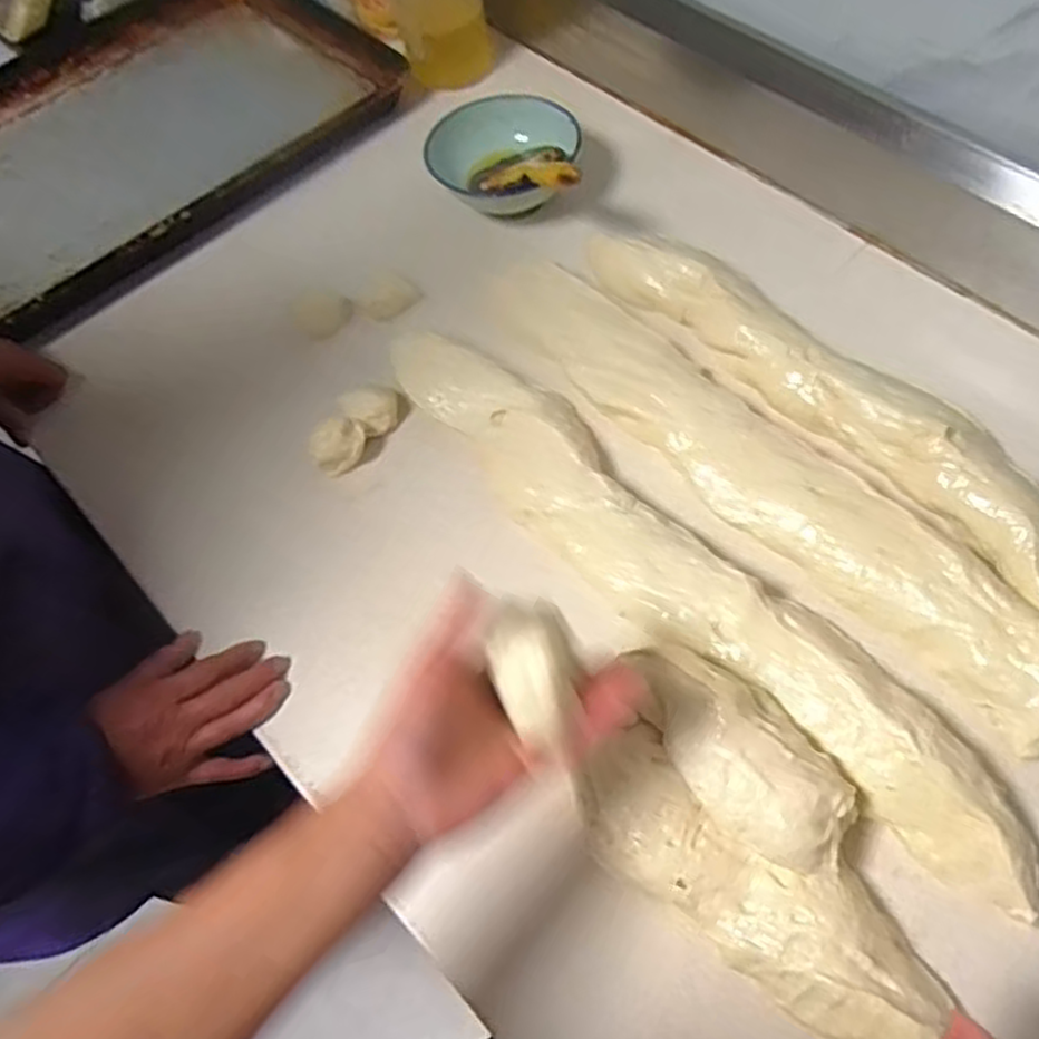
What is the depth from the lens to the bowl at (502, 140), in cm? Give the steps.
Opposite edges: (422, 148), (582, 147)
Physical size across the view ≈ 17.3 cm
Apparent size = √((582 − 422)² + (148 − 147)²) = 160 px
Focal length ≈ 830 px
Distance from the camera = focal length × physical size ÷ apparent size = 830 × 17.3 ÷ 160 = 89.7 cm
